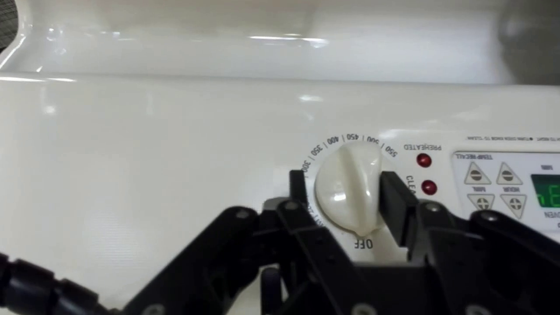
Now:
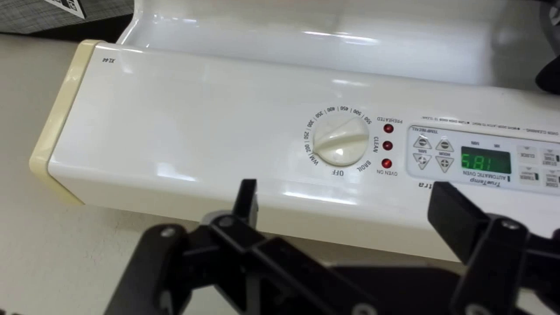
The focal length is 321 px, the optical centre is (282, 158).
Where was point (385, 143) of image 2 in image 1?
[424, 184]
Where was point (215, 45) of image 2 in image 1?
[145, 63]
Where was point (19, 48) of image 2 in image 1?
out of view
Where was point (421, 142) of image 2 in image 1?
[475, 176]
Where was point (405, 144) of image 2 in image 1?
[454, 181]
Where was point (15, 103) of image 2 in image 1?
out of view
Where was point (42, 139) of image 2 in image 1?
out of view
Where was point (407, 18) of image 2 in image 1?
[395, 11]
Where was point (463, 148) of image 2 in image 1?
[533, 177]
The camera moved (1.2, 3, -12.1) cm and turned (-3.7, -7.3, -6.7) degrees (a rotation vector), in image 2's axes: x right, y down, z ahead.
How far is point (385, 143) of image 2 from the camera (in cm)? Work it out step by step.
In image 1: (424, 184)
Lens distortion: small
With the camera's turn undone = (424, 184) rotated by (3.7, 7.3, 6.7) degrees = (472, 184)
Disparity in x = 472 - 385 = 87 px
Pixels from centre = 472 - 282 = 190 px
Depth = (focal length * move right - pixels from centre * move ahead) / disparity = (321 * 1.2 - 190 * (-12.1)) / 87 = (385.2 - (-2299)) / 87 = 2684.2 / 87 = 30.9 cm
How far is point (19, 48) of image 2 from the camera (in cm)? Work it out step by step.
In image 1: out of view, so can't triangulate
Depth ≈ 78.1 cm
